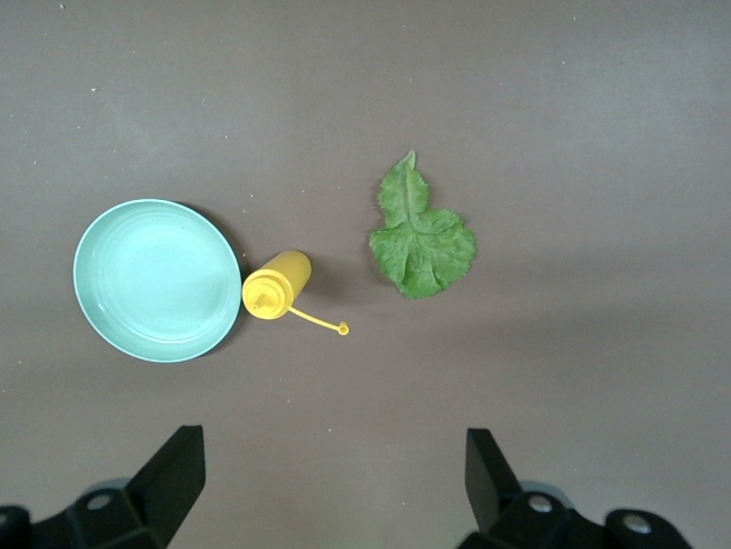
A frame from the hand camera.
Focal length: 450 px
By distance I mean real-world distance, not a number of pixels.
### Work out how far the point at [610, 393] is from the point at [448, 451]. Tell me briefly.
About 22.7 cm, straight-line.

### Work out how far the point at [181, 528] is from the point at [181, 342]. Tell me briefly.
About 28.6 cm, straight-line.

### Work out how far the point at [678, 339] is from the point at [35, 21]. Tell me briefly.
About 85.0 cm, straight-line.

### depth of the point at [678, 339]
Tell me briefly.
56.6 cm from the camera.

